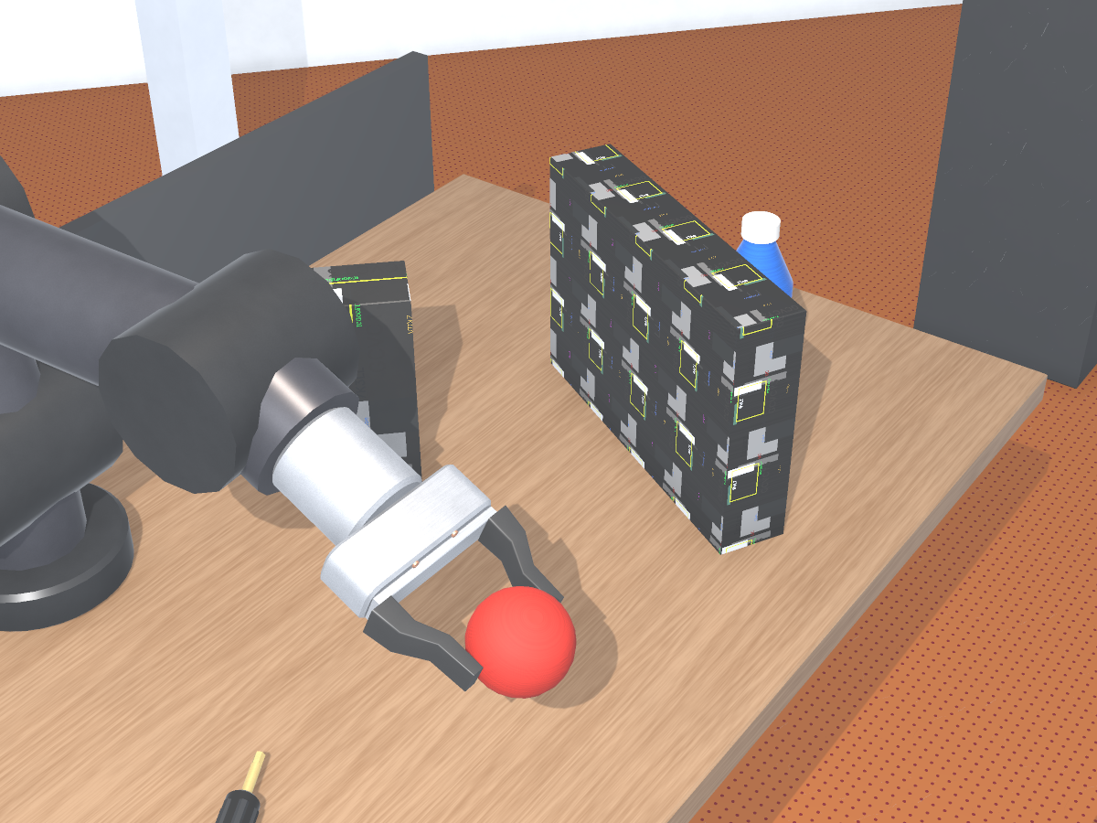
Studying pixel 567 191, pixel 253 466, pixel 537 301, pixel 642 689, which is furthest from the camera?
pixel 537 301

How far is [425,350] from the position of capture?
4.745ft

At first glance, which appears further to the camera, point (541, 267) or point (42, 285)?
point (541, 267)

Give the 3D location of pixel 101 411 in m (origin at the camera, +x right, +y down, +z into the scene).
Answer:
(-0.316, 0.000, 1.137)

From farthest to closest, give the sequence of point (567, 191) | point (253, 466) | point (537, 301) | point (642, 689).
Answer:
point (537, 301), point (567, 191), point (642, 689), point (253, 466)

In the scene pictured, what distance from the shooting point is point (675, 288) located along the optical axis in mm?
1167

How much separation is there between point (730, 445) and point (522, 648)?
31.1 centimetres

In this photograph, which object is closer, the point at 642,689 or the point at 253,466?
the point at 253,466

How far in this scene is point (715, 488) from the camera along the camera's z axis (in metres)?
1.193

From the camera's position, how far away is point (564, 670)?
92.1cm

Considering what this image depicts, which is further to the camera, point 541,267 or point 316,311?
point 541,267

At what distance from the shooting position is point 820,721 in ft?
6.847

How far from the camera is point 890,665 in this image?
7.118ft

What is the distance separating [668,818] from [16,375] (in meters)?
0.526

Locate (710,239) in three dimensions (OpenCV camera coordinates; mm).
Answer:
(121, -128, 1199)

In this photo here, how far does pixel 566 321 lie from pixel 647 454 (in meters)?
0.152

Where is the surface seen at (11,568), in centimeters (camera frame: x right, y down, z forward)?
(-38.4, 11.2, 115.0)

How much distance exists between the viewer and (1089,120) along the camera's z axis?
2458 millimetres

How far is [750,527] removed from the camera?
1.213 metres

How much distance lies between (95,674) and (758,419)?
498mm

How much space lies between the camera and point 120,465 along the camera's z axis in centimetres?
130.9

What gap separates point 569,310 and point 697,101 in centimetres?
238.2

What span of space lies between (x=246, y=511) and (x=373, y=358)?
165 mm
